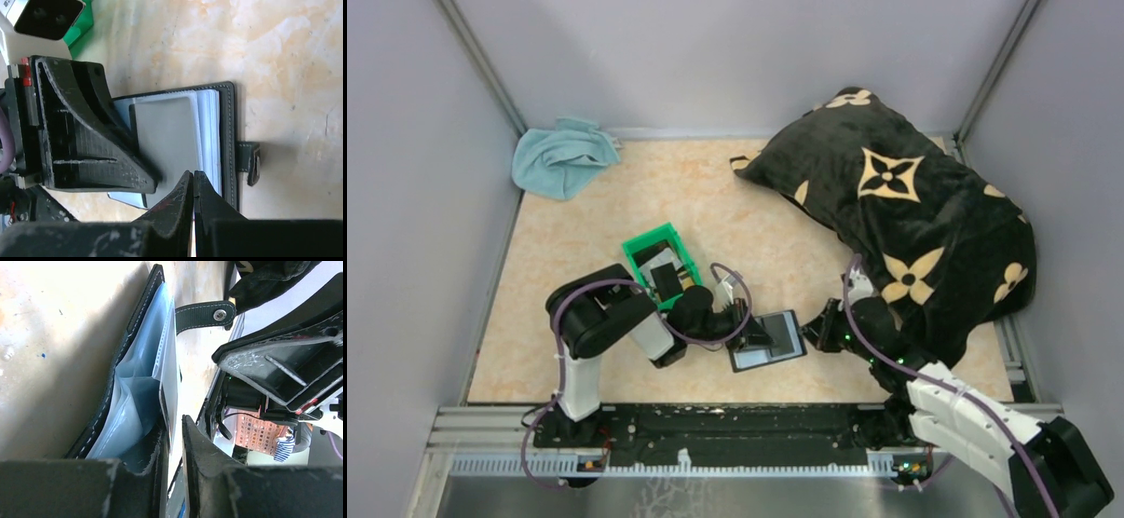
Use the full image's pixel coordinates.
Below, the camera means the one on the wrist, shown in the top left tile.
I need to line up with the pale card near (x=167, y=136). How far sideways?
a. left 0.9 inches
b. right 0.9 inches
a.
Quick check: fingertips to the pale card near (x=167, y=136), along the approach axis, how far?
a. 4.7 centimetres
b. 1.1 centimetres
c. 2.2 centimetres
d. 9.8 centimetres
a.
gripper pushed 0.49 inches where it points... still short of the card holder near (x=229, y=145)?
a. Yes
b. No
a.
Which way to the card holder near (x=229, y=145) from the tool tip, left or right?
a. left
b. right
b.
